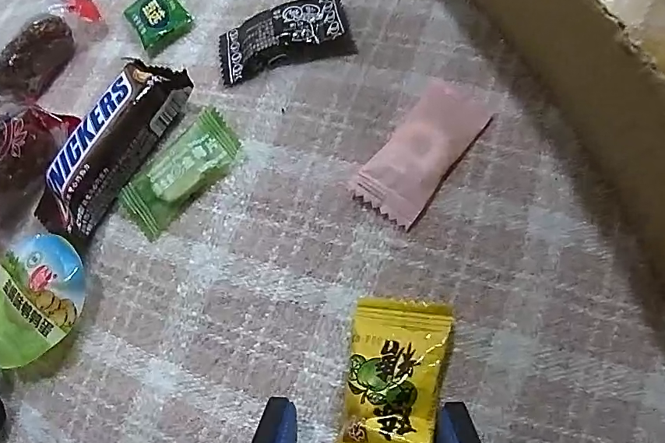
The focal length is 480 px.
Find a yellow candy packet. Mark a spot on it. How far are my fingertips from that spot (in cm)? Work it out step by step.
Where the fingertips would meet: at (364, 424), depth ≈ 12.9 cm
Yellow candy packet: at (398, 346), depth ≈ 12.2 cm
Ahead = object depth - fingertip depth = 12.2 - 12.9 = -0.7 cm
Right of the fingertips ≈ 0.9 cm
Down from the fingertips ≈ -2.3 cm
Distance = sqrt(ahead^2 + right^2 + down^2) = sqrt((-0.7)^2 + 0.9^2 + (-2.3)^2) = 2.6 cm
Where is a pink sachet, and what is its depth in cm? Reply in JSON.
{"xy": [402, 174], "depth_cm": 13.5}
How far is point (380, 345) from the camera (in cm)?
12.4
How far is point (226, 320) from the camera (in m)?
0.14
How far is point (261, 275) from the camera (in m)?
0.14
